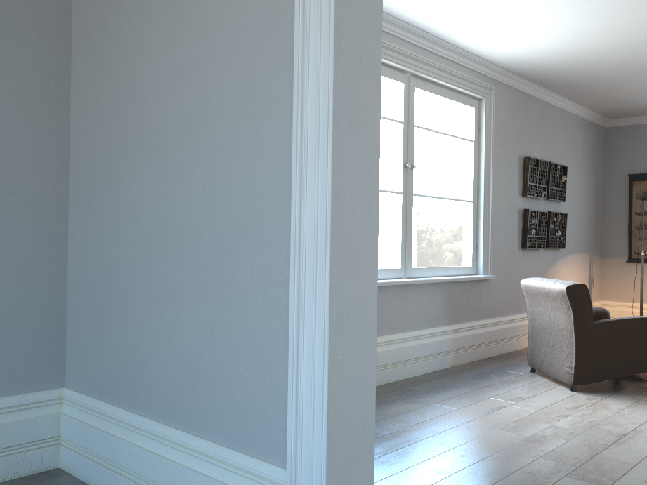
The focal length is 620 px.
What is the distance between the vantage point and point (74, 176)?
9.48 feet

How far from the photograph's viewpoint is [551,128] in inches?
273

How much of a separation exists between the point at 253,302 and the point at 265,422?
1.26 feet

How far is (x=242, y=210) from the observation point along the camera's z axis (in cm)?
207

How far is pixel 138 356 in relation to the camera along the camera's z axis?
2492 mm

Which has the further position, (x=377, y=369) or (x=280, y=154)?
(x=377, y=369)

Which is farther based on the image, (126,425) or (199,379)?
(126,425)

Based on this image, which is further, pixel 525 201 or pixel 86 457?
pixel 525 201

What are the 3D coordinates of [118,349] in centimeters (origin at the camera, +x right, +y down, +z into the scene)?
(-85, 44, 260)

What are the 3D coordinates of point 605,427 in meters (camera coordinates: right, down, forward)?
(1.65, 1.08, 3.62)

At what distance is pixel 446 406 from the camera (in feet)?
13.2

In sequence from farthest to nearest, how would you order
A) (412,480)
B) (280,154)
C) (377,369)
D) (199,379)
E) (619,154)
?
(619,154), (377,369), (412,480), (199,379), (280,154)

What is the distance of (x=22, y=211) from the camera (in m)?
2.77

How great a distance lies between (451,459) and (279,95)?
79.6 inches

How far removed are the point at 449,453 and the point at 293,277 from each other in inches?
69.5

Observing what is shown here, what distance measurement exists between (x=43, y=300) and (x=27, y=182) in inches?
21.1

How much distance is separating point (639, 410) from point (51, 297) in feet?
11.7

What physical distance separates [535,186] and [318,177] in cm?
526

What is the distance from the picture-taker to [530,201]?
656 centimetres

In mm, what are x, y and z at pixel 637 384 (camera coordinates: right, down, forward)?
(2430, 1098, 4792)

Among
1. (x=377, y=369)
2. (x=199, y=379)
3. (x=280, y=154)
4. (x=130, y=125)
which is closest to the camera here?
(x=280, y=154)

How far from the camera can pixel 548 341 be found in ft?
16.0

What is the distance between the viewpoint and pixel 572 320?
449 centimetres
